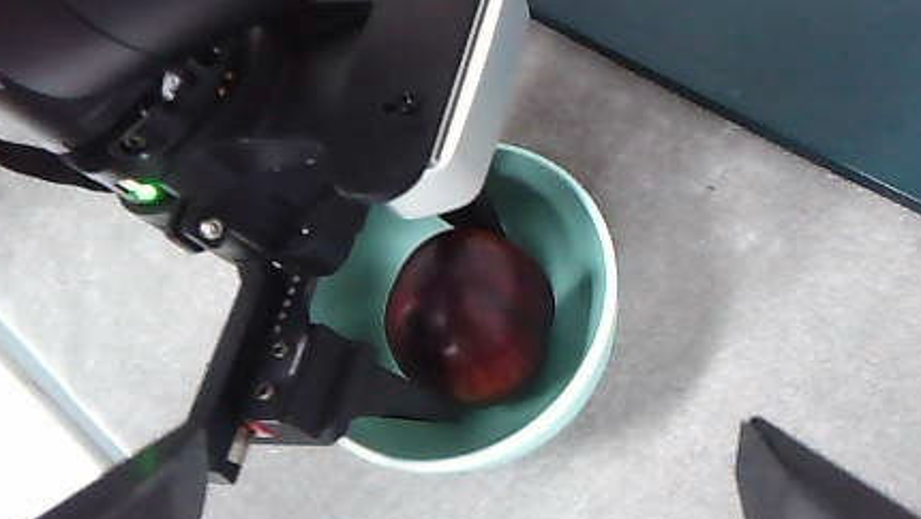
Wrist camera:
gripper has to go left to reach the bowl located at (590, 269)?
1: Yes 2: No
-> 2
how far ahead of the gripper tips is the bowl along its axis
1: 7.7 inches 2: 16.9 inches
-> 1
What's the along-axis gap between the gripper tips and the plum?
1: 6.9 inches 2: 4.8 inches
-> 1
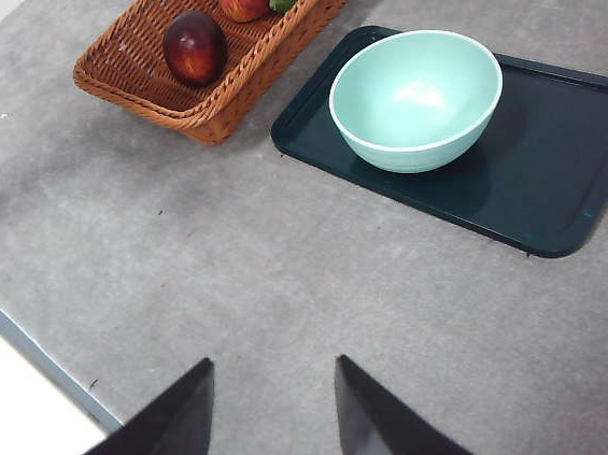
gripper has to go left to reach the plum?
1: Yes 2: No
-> 1
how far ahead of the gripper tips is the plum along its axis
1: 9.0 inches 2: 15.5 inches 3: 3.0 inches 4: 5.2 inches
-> 2
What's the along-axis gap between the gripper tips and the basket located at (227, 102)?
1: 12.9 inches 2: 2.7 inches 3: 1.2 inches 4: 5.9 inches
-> 1
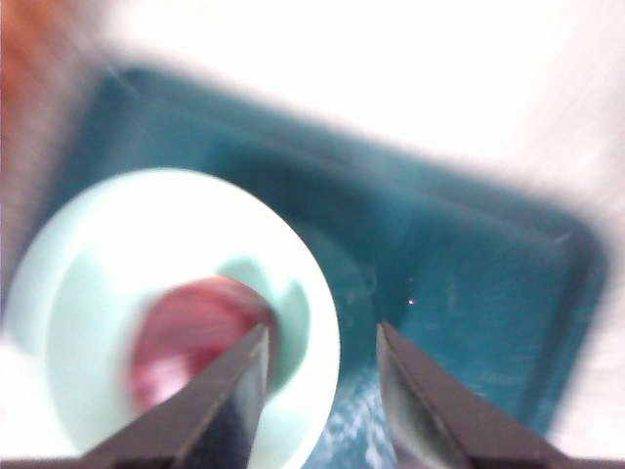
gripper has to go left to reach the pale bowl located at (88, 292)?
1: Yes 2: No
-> 1
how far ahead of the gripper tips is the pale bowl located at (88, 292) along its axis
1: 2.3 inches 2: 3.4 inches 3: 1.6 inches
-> 1
